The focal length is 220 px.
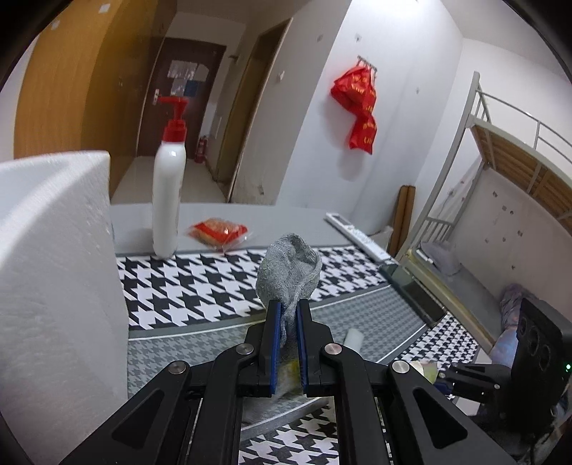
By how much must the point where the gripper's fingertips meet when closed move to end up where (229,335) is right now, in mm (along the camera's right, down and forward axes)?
(-59, 54, 77)

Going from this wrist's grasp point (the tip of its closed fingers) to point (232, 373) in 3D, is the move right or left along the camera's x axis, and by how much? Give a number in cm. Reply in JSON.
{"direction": "left", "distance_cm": 1.8}

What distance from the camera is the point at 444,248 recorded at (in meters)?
1.488

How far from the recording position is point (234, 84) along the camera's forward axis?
2207 mm

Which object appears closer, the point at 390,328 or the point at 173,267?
the point at 173,267

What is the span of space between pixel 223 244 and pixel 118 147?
2244 millimetres

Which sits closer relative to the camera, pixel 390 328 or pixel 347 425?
pixel 347 425

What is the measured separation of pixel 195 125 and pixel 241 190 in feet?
6.851

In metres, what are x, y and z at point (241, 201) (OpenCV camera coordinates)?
(-0.413, -0.423, 1.925)

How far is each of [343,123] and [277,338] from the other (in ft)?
4.939

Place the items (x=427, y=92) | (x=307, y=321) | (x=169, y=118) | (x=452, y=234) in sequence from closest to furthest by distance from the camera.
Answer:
(x=307, y=321) < (x=427, y=92) < (x=452, y=234) < (x=169, y=118)

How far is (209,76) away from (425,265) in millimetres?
3768

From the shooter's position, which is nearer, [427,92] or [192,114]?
[427,92]

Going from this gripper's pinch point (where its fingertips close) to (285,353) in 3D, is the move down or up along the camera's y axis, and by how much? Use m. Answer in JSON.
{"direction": "down", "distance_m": 0.025}

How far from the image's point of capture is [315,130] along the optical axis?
121.6cm

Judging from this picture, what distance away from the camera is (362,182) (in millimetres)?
1677

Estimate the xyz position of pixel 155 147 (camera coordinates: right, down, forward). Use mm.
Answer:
(-2131, -1641, 2811)

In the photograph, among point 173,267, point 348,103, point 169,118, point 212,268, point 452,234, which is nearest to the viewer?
point 173,267

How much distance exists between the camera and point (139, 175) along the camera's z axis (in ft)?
7.205

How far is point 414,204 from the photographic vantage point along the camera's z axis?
2.135 m

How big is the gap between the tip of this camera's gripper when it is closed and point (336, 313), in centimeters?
17.5

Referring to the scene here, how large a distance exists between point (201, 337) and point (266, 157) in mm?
1543

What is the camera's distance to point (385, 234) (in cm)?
205.7

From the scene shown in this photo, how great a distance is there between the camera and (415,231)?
1.272 m

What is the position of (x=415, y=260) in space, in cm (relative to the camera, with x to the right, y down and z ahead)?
(87.4, 8.2, 132.4)

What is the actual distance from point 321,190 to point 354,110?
625 mm

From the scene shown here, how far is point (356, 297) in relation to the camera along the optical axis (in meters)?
0.326
